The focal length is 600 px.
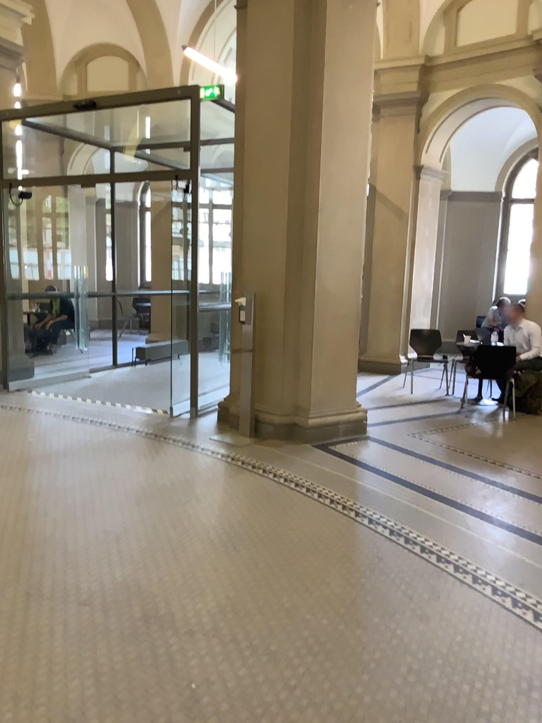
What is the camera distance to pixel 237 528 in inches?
141

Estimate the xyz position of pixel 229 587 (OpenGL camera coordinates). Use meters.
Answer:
(-0.21, -1.10, -2.91)

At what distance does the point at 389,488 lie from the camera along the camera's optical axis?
4.38 metres

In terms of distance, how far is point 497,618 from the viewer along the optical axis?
272 centimetres

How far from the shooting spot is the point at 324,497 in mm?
4156

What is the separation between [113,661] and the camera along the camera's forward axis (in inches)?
92.7

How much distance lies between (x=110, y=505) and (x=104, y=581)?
974 mm

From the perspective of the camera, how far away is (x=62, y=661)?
7.69ft

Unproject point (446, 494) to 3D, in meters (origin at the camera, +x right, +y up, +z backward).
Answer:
(1.24, -0.96, -4.28)

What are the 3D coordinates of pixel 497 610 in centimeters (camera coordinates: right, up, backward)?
(104, -116, -279)

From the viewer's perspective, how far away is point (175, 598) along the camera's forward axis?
110 inches

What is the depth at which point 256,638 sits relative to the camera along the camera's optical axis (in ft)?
8.23

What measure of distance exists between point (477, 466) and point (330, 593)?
2.46 meters

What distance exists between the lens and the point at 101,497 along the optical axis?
400 cm

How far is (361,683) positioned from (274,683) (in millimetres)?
330
